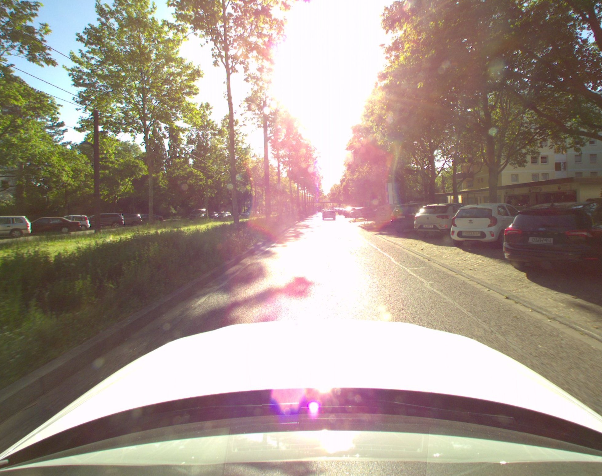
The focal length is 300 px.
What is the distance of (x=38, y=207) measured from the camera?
130 ft

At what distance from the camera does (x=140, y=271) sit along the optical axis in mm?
5652

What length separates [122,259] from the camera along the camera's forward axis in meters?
5.78

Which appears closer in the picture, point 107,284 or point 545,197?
point 107,284

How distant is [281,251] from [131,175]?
4012 centimetres

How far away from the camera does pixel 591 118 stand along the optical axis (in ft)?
61.2

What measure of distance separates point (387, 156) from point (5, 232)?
34.1 metres

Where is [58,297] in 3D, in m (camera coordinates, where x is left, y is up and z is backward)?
(3.33, -0.79, -4.41)

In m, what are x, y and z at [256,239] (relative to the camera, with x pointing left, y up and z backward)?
(1.70, -0.03, -11.89)

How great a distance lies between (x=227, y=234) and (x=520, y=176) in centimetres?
5189

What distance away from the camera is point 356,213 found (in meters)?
36.1

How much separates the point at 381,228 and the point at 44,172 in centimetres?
3888

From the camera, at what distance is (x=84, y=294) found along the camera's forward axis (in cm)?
453

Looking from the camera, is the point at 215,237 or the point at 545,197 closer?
the point at 215,237

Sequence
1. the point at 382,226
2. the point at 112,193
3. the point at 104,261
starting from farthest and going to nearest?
the point at 112,193 → the point at 382,226 → the point at 104,261

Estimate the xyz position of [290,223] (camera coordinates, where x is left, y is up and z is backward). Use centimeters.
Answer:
(89, 133, -2665)

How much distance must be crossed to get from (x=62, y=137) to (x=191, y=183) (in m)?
17.7

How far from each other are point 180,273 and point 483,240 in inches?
356

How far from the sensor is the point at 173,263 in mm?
6402

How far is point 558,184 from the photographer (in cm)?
3227

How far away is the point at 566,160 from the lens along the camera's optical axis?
44392mm

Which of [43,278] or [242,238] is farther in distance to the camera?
[242,238]

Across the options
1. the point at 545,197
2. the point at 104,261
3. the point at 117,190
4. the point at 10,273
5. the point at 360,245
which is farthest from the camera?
the point at 117,190
